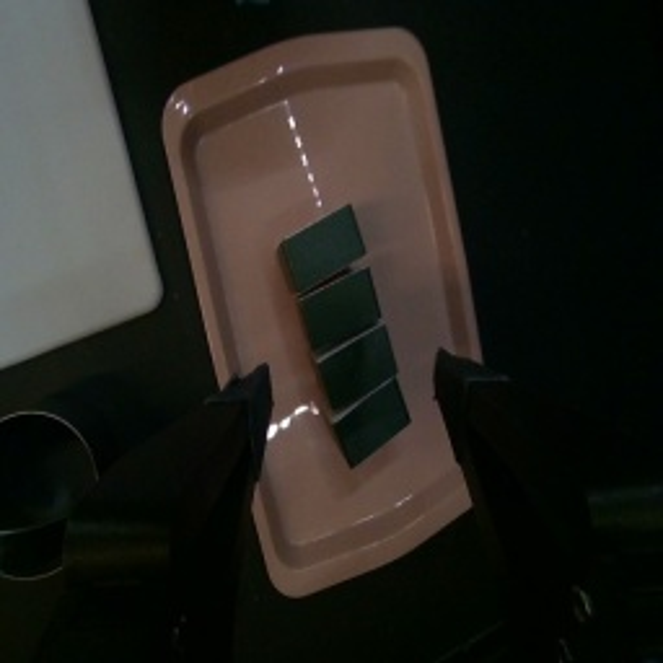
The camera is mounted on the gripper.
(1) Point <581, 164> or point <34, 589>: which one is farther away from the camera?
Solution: point <581, 164>
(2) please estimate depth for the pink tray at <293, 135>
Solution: approximately 0.229m
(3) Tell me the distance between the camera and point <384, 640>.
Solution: approximately 0.255m
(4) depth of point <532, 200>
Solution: approximately 0.269m
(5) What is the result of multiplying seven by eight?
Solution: Seven multiplied by eight equals fifty-six.
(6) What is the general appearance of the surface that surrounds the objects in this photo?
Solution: A very dark, plain surface.
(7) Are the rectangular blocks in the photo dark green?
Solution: Yes, the rectangular blocks are dark green.
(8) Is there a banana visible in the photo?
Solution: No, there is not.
